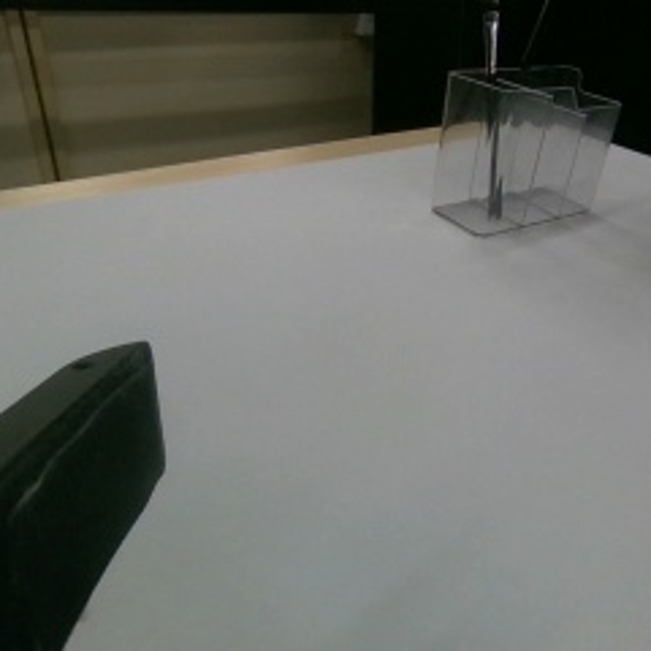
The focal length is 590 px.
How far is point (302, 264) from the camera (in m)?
0.362
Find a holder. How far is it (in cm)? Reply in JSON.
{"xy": [527, 128], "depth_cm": 38.6}
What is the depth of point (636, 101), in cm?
91.0
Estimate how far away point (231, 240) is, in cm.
38.2
